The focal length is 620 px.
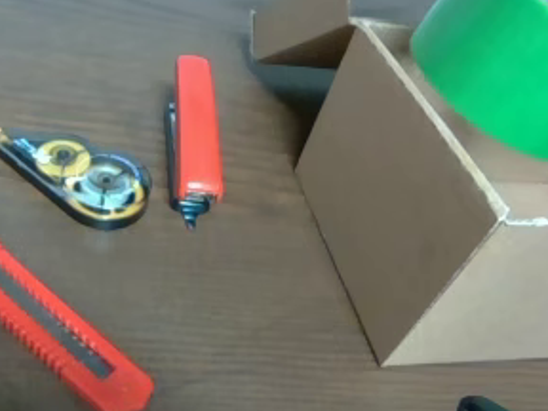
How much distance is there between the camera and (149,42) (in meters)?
0.44

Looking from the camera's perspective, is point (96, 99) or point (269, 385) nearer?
point (269, 385)

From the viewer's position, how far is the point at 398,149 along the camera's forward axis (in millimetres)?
285

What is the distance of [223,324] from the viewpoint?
284 mm

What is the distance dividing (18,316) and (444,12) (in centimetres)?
22.7

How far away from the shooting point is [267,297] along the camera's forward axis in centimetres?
30.4

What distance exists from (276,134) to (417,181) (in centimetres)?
15.1

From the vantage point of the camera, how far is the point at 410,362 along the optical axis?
11.87 inches

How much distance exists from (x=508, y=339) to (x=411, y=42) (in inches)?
5.75

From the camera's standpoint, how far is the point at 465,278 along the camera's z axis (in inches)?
10.10

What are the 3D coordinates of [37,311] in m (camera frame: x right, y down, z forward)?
(-0.099, 0.044, 0.245)

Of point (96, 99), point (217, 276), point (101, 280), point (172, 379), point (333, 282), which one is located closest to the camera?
point (172, 379)

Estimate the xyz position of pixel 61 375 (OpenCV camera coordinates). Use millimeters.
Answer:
(-85, 69, 237)

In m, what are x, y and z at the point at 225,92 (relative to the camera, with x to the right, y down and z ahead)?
(-0.035, -0.077, 0.424)

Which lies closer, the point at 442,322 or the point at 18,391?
the point at 18,391

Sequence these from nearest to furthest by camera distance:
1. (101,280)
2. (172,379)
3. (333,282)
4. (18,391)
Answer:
(18,391), (172,379), (101,280), (333,282)

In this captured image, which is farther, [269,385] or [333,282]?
[333,282]

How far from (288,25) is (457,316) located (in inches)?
7.98

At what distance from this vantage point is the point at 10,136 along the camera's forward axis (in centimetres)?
30.9

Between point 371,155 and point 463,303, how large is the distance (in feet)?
0.26

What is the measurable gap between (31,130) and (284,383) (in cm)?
19.7

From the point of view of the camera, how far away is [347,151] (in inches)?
12.84

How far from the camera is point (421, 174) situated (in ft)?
0.88
